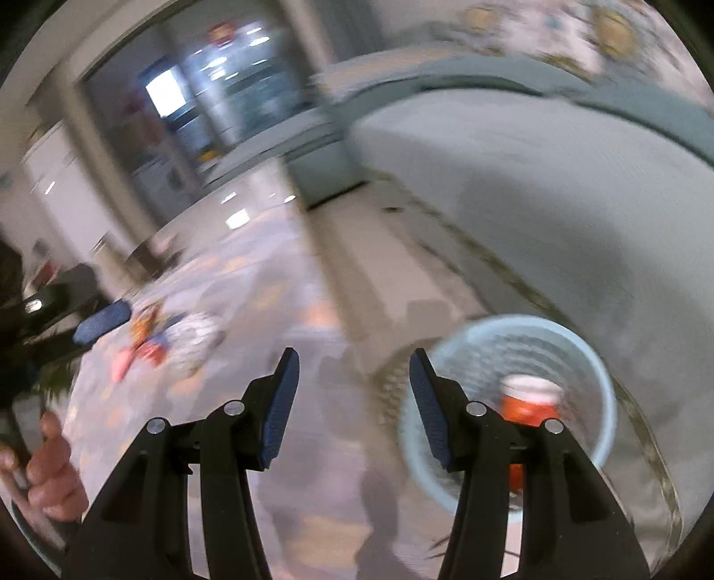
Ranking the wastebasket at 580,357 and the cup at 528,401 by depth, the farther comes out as the cup.
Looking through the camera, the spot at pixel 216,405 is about 227 mm away.
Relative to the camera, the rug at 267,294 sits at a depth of 320 mm.
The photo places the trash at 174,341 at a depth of 320 mm.
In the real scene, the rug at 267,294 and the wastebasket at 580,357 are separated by 414 mm, point to point.
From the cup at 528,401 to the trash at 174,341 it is 523 mm.
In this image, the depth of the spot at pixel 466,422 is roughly 71 mm.
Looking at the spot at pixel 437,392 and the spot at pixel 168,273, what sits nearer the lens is the spot at pixel 437,392.
